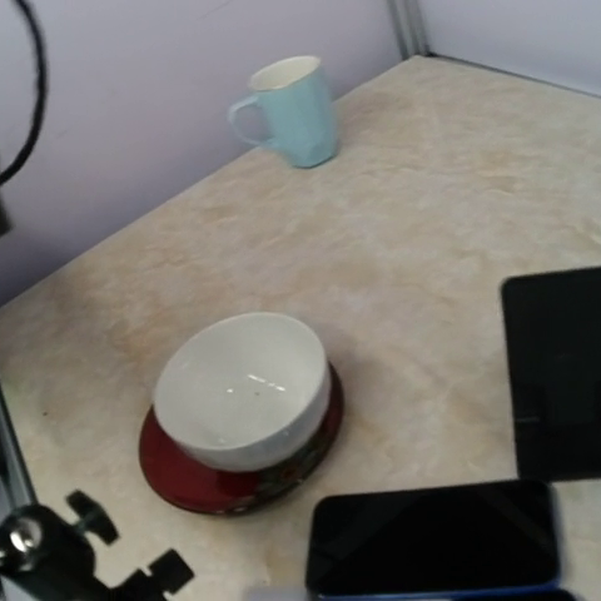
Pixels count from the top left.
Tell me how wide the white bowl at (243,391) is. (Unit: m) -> ~0.116 metres
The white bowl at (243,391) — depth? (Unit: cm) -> ~46.6 centimetres
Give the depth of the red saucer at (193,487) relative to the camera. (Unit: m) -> ~0.429 metres
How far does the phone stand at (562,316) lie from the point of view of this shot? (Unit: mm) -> ~330 millimetres
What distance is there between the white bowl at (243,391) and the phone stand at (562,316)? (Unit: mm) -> ~231 millimetres
